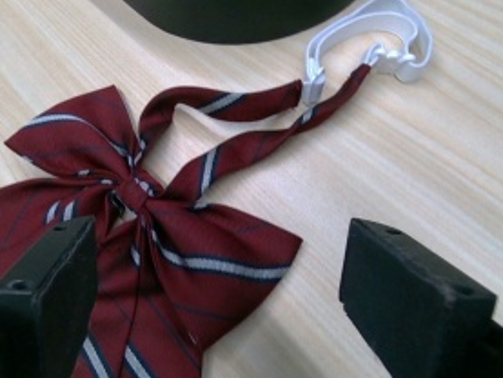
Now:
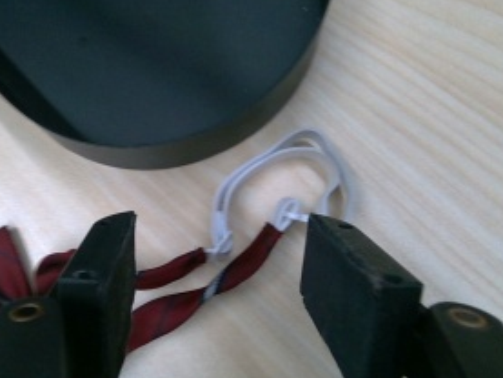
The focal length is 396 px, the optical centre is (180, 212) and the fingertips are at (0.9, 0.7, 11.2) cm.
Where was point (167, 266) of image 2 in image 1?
[269, 95]
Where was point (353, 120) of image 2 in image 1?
[422, 3]
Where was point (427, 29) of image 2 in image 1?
out of view
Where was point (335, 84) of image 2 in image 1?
out of view
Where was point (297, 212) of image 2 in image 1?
[383, 49]
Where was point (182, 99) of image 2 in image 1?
out of view
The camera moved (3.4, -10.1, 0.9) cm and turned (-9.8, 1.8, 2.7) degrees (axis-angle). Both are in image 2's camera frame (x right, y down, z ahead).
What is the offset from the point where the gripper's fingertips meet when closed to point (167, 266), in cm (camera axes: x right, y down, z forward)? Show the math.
Match in image 1: (269, 95)
Lens distortion: small
With the camera's turn undone = (269, 95) rotated by (9.8, -1.8, -2.7) degrees = (254, 14)
Shift in y = 14 − 266 = -252 px
Pixels from centre = 14 − 212 = -198 px
Depth = (focal length × move down − pixels from centre × move ahead) ÷ shift = (396 × (-10.1) − (-198) × 0.9) ÷ (-252) = (-3999.6 − (-178.2)) ÷ (-252) = -3821.4 ÷ (-252) = 15.2 cm
Right of the camera = (x − centre x) × depth ÷ focal length = (167 − 180) × 15.2 ÷ 396 = -0.5 cm
Down from the camera = (y − centre y) × depth ÷ focal length = (266 − 212) × 15.2 ÷ 396 = 2.1 cm
From the fingertips = (right, down, depth) − fingertips = (-0.5, 2.1, 15.2) − (0.9, 0.7, 11.2) = (-1.4, 1.4, 4.0) cm
Between the fingers? no
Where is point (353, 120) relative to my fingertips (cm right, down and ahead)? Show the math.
Match in image 1: (422, 3)
Lens distortion: small
With the camera's turn undone = (422, 3) rotated by (9.8, -1.8, -2.7) degrees = (420, -100)
Shift in y = -100 − 120 = -220 px
Pixels from centre = -100 − 212 = -312 px
Depth = (focal length × move down − pixels from centre × move ahead) ÷ shift = (396 × (-10.1) − (-312) × 0.9) ÷ (-220) = (-3999.6 − (-280.8)) ÷ (-220) = -3718.8 ÷ (-220) = 16.9 cm
Right of the camera = (x − centre x) × depth ÷ focal length = (353 − 180) × 16.9 ÷ 396 = 7.4 cm
Down from the camera = (y − centre y) × depth ÷ focal length = (120 − 212) × 16.9 ÷ 396 = -3.9 cm
From the fingertips = (right, down, depth) − fingertips = (7.4, -3.9, 16.9) − (0.9, 0.7, 11.2) = (6.5, -4.6, 5.7) cm
Between the fingers? no
